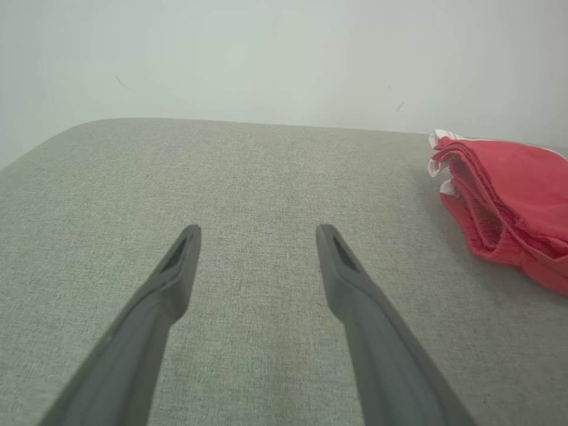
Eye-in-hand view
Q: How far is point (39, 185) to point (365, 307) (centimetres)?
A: 34.8
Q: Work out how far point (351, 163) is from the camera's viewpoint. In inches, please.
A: 13.6
